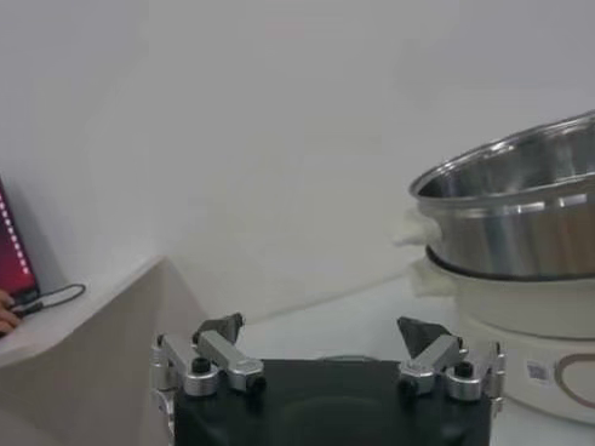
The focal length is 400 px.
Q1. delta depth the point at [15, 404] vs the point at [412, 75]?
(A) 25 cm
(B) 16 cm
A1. A

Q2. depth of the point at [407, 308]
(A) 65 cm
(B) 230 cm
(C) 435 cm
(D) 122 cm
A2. A

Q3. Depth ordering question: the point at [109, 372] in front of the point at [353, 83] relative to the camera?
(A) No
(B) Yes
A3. A

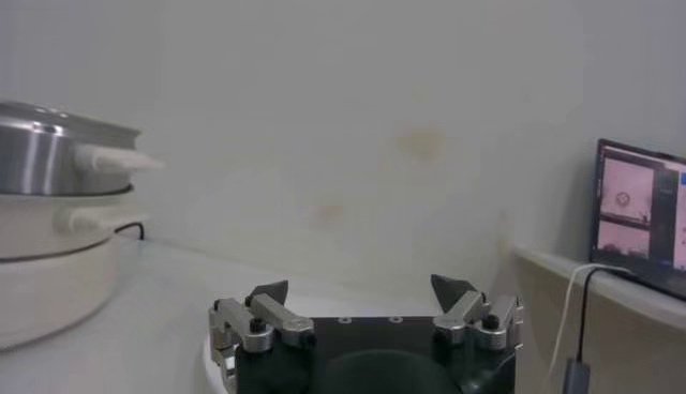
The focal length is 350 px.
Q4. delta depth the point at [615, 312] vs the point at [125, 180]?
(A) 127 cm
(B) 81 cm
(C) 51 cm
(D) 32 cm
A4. D

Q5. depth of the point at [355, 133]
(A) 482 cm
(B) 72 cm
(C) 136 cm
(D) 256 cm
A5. B

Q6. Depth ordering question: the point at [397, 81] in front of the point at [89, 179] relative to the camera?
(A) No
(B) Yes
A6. A

